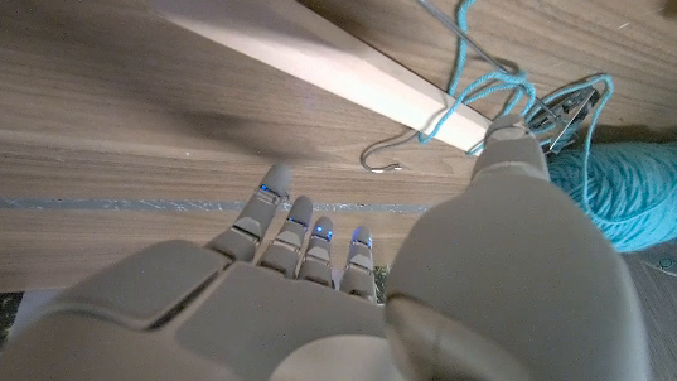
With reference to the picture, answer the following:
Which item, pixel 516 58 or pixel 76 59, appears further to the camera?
pixel 516 58

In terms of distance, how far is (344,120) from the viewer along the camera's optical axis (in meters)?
0.213

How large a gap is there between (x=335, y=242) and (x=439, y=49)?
314mm

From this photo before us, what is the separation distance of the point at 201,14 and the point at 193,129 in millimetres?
82

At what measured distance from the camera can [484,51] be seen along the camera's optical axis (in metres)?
0.177

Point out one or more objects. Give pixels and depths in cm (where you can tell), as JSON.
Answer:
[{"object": "yarn strand", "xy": [477, 83]}, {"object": "stick", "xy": [309, 59], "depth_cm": 15.4}]

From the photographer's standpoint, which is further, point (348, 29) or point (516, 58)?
point (516, 58)

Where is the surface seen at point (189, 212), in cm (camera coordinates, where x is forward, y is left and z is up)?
(29.2, 15.0, -2.2)

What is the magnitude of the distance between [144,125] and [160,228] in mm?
157

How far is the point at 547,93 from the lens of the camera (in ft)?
0.714

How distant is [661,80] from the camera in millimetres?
223

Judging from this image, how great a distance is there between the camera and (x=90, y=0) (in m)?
0.132

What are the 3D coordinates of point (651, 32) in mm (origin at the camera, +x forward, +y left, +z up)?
(183, -206, 96)

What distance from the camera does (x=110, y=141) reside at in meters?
0.200

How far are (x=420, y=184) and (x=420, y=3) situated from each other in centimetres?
19.2

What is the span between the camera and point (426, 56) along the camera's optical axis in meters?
0.176

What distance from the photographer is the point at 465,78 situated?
194 millimetres

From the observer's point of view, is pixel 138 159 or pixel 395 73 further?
pixel 138 159
